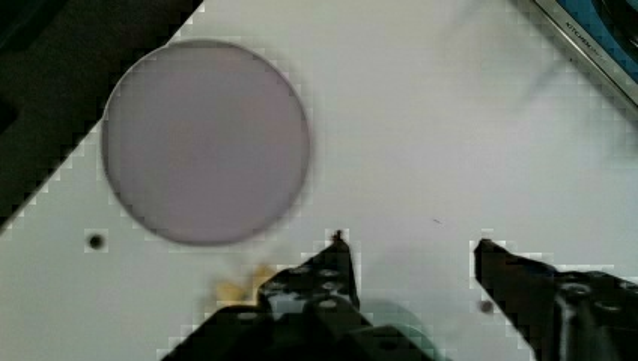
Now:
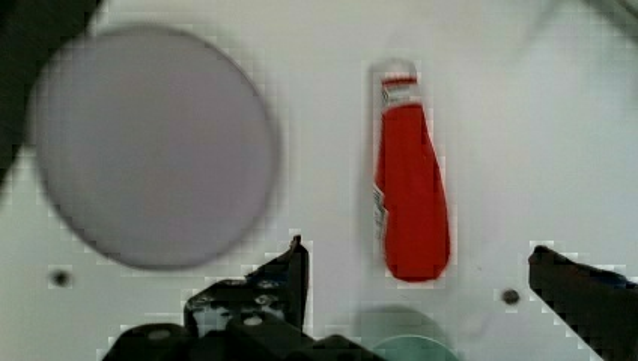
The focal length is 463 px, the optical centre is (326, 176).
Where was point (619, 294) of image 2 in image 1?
on the gripper
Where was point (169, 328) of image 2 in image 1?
on the gripper
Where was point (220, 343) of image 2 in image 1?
on the gripper
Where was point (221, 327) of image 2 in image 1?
on the gripper
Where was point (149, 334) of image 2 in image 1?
on the gripper
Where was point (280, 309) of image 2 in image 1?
on the gripper
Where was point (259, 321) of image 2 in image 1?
on the gripper
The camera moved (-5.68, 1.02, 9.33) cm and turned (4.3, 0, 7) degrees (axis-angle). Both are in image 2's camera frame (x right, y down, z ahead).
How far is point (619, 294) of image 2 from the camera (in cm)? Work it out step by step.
Same point in image 1: it moves with the camera, so can't triangulate
Estimated depth: about 12.2 cm
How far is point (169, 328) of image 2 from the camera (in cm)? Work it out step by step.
Same point in image 1: it moves with the camera, so can't triangulate
Estimated depth: about 9.6 cm
